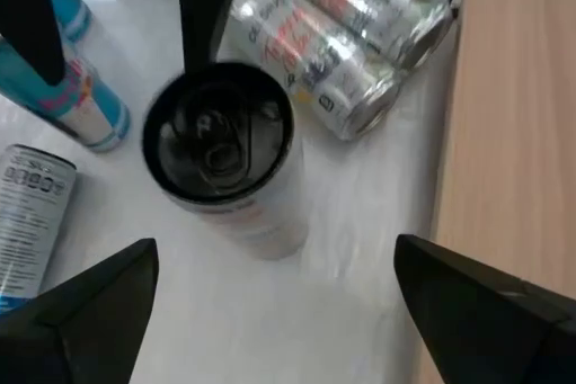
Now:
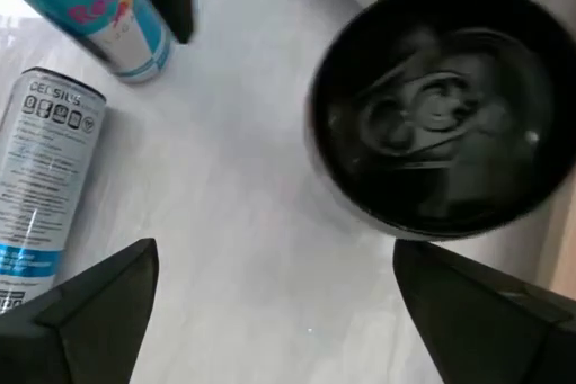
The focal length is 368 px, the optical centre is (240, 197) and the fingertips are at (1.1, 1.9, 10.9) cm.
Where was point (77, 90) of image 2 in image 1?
[49, 161]
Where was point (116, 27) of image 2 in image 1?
[79, 110]
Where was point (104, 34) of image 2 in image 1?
[70, 116]
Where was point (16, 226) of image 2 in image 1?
out of view
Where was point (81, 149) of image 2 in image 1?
[52, 208]
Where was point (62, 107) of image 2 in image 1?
[36, 175]
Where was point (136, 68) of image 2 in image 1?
[101, 140]
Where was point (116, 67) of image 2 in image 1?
[84, 140]
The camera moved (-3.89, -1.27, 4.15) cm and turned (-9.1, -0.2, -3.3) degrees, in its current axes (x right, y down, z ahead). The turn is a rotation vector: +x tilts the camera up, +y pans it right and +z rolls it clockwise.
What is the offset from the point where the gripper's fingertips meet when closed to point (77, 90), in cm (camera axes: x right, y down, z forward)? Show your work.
Same point in image 1: (49, 161)
Lens distortion: small
With the camera's turn undone = (49, 161) rotated by (9.1, 0.2, 3.3) degrees = (49, 89)
Shift in x = 49 − 77 = -28 px
Pixels from centre = 49 − 240 = -191 px
Depth = (focal length × move right − pixels from centre × move ahead) / shift = (368 × (-3.89) − (-191) × 4.15) / (-28) = (-1431.52 − (-792.65)) / (-28) = -638.87 / (-28) = 22.8 cm
Right of the camera = (x − centre x) × depth / focal length = (77 − 240) × 22.8 / 368 = -10.1 cm
Down from the camera = (y − centre y) × depth / focal length = (90 − 197) × 22.8 / 368 = -6.6 cm
Offset = (right, down, depth) − fingertips = (-10.1, -6.6, 22.8) − (1.1, 1.9, 10.9) = (-11.2, -8.5, 11.9) cm
Between the fingers? no
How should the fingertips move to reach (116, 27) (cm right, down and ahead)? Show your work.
Same point in image 1: (79, 110)
Lens distortion: small
With the camera's turn undone = (79, 110) rotated by (9.1, 0.2, 3.3) degrees = (79, 36)
Shift in x = 79 − 116 = -37 px
Pixels from centre = 79 − 240 = -161 px
Depth = (focal length × move right − pixels from centre × move ahead) / shift = (368 × (-3.89) − (-161) × 4.15) / (-37) = (-1431.52 − (-668.15)) / (-37) = -763.37 / (-37) = 20.6 cm
Right of the camera = (x − centre x) × depth / focal length = (116 − 240) × 20.6 / 368 = -6.9 cm
Down from the camera = (y − centre y) × depth / focal length = (27 − 197) × 20.6 / 368 = -9.5 cm
Offset = (right, down, depth) − fingertips = (-6.9, -9.5, 20.6) − (1.1, 1.9, 10.9) = (-8.0, -11.4, 9.7) cm
Between the fingers? no
